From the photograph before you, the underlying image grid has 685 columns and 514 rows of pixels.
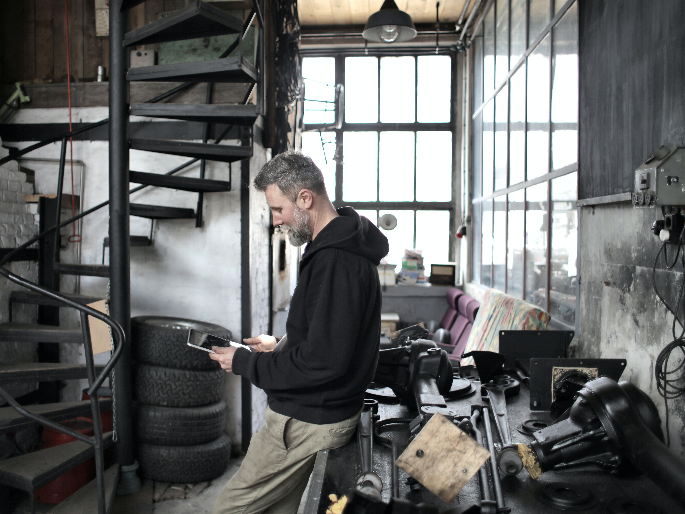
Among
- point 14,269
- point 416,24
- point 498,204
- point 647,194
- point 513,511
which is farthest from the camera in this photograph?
point 416,24

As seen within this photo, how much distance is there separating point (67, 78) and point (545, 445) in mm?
4251

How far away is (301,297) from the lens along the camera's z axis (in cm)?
162

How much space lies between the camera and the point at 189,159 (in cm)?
387

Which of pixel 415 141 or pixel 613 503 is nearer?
pixel 613 503

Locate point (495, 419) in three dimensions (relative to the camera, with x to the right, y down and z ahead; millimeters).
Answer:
(547, 584, 1808)

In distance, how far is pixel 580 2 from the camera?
3.27 m

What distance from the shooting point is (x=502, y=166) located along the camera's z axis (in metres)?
5.93

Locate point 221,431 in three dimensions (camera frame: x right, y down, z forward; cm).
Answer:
(-87, 125, 355)

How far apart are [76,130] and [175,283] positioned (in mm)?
1323

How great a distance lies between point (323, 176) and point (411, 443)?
3.15 ft

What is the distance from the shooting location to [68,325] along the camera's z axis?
3915 millimetres

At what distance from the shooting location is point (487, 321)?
4.67 meters

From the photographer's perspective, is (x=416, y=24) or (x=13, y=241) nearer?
(x=13, y=241)

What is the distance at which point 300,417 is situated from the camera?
166cm

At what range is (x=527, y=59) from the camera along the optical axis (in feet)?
16.1

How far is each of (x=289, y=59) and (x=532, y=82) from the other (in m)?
2.32

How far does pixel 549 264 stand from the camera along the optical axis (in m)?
4.26

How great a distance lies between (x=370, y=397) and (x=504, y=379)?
660 millimetres

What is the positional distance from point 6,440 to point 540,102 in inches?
197

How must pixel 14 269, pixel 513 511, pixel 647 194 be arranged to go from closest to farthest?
pixel 513 511
pixel 647 194
pixel 14 269

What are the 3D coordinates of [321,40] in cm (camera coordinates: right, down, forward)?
(-33, -342, 788)

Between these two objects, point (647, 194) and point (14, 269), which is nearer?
point (647, 194)
